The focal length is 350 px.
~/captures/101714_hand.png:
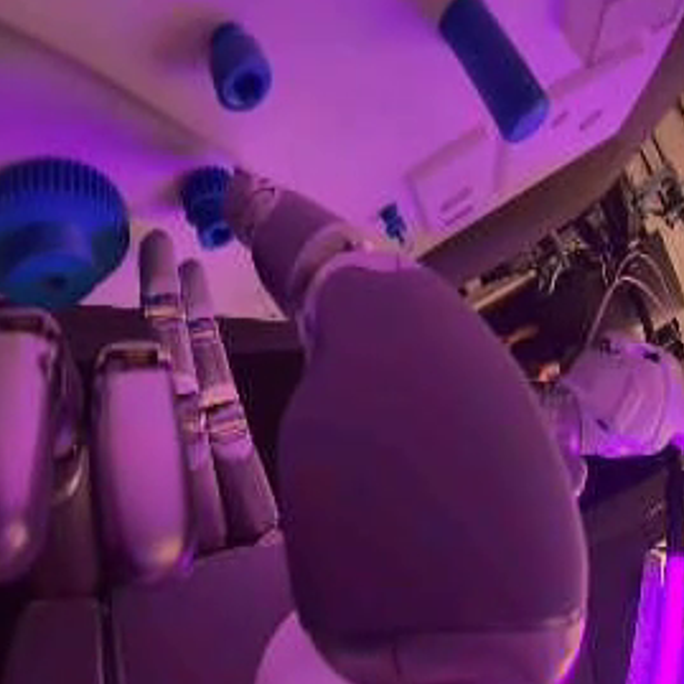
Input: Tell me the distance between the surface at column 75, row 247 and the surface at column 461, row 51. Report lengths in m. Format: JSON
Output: {"answer_m": 0.128}
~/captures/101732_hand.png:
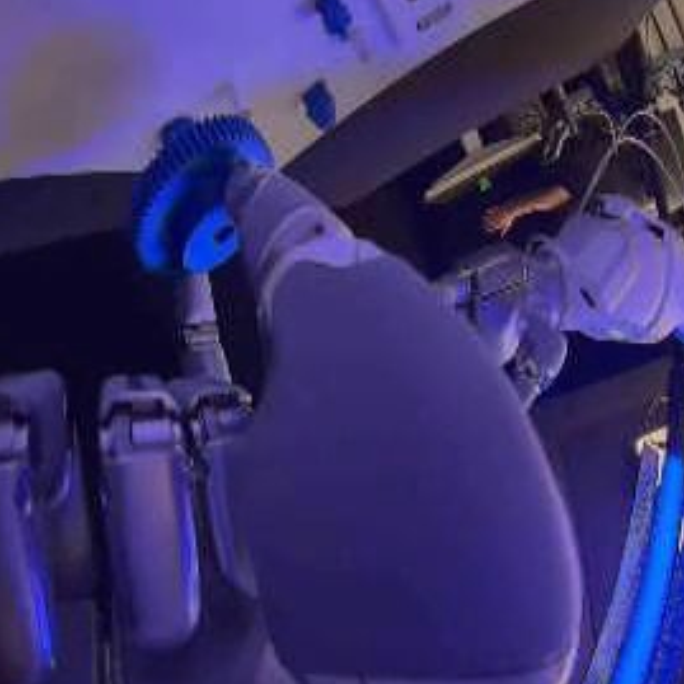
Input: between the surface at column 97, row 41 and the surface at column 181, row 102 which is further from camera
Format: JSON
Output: {"answer": "surface at column 181, row 102"}
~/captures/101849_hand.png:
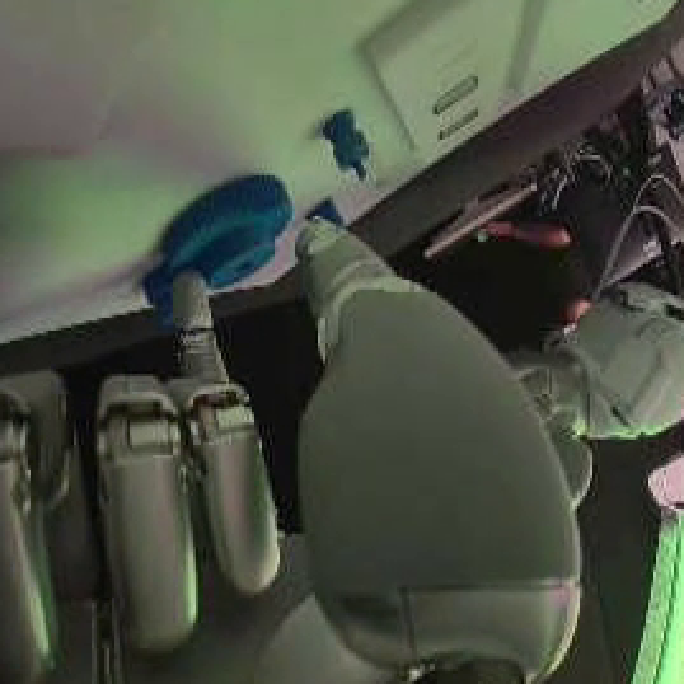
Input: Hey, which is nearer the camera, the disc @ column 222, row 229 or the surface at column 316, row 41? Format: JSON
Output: {"answer": "surface at column 316, row 41"}
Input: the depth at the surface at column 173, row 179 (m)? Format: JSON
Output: {"answer_m": 0.098}
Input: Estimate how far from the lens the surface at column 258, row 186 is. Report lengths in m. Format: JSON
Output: {"answer_m": 0.127}
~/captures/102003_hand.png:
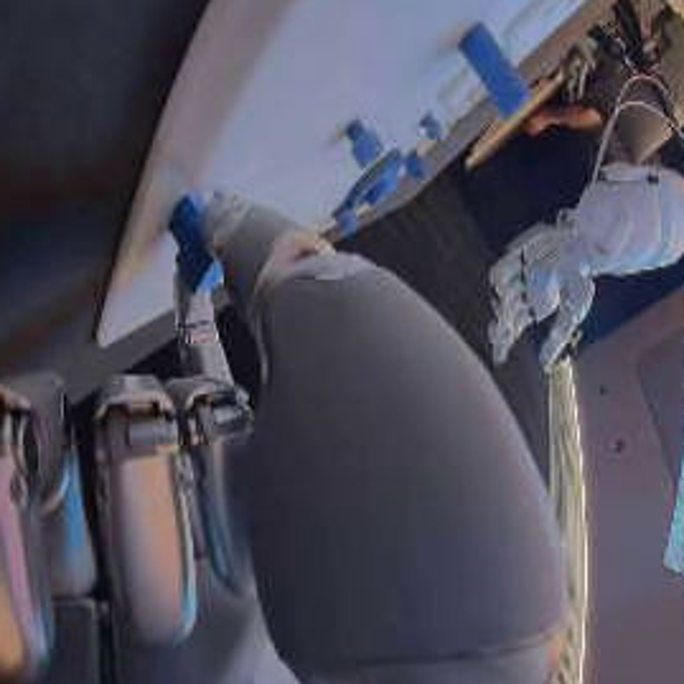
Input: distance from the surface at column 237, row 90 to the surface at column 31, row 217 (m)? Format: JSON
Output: {"answer_m": 0.067}
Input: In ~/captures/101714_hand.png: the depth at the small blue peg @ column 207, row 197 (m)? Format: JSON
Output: {"answer_m": 0.108}
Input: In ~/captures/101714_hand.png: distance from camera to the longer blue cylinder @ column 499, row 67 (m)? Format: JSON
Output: {"answer_m": 0.080}
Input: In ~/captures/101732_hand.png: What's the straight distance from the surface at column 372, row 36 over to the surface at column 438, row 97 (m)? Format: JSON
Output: {"answer_m": 0.196}
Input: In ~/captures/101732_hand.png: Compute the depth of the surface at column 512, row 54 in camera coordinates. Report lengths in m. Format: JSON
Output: {"answer_m": 0.300}
